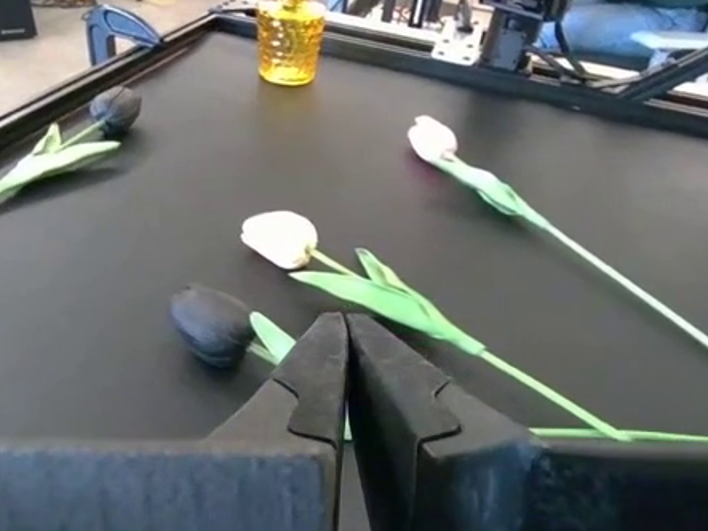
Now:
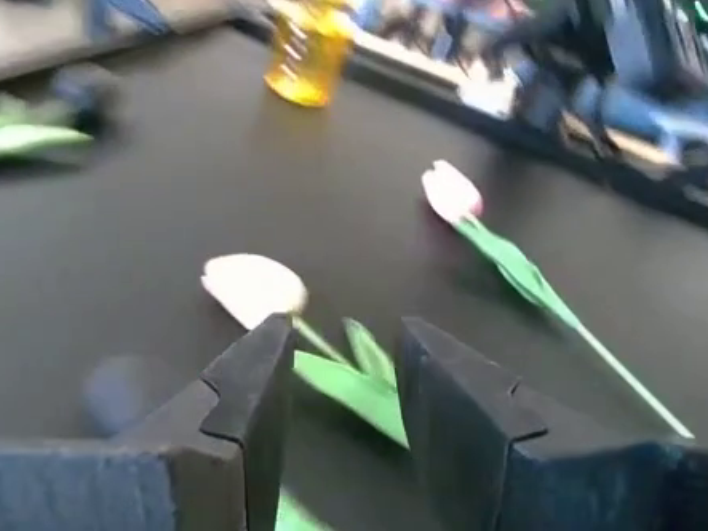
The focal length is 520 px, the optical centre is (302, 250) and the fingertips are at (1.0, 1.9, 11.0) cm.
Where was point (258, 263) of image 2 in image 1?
[281, 217]
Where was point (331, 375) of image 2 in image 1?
[345, 285]
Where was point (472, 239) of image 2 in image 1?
[452, 173]
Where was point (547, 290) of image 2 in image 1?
[520, 203]
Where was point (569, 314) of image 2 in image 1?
[540, 219]
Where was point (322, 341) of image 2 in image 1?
[335, 263]
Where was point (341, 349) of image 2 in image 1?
[353, 268]
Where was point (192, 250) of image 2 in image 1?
[225, 217]
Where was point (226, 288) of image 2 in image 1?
[258, 240]
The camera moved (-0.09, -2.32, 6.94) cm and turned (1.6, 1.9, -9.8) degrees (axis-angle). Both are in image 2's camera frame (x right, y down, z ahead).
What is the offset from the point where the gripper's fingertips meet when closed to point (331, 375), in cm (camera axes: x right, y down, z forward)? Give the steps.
Same point in image 1: (345, 285)
Lens distortion: small
With the camera's turn undone = (345, 285) rotated by (-1.6, -1.9, 9.8) degrees = (320, 305)
Shift in y = 305 - 375 = -70 px
Pixels from centre = 305 - 250 = 55 px
Depth = (focal length * move down - pixels from centre * move ahead) / shift = (520 * (-2.32) - 55 * 6.94) / (-70) = (-1206.4 - 381.7) / (-70) = -1588.1 / (-70) = 22.7 cm
Right of the camera = (x - centre x) * depth / focal length = (331 - 302) * 22.7 / 520 = 1.3 cm
Down from the camera = (y - centre y) * depth / focal length = (375 - 250) * 22.7 / 520 = 5.5 cm
Offset = (right, down, depth) - fingertips = (1.3, 5.5, 22.7) - (1.0, 1.9, 11.0) = (0.3, 3.6, 11.7) cm
Between the fingers? no
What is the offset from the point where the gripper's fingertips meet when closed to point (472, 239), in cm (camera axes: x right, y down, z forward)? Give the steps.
Same point in image 1: (452, 173)
Lens distortion: small
With the camera's turn undone = (452, 173) rotated by (-1.6, -1.9, 9.8) degrees = (443, 213)
Shift in x = 443 - 472 = -29 px
Pixels from centre = 443 - 302 = 141 px
Depth = (focal length * move right - pixels from centre * move ahead) / shift = (520 * (-0.09) - 141 * 6.94) / (-29) = (-46.8 - 978.54) / (-29) = -1025.34 / (-29) = 35.4 cm
Right of the camera = (x - centre x) * depth / focal length = (472 - 302) * 35.4 / 520 = 11.6 cm
Down from the camera = (y - centre y) * depth / focal length = (239 - 250) * 35.4 / 520 = -0.7 cm
Offset = (right, down, depth) - fingertips = (11.6, -0.7, 35.4) - (1.0, 1.9, 11.0) = (10.6, -2.6, 24.4) cm
Between the fingers? no
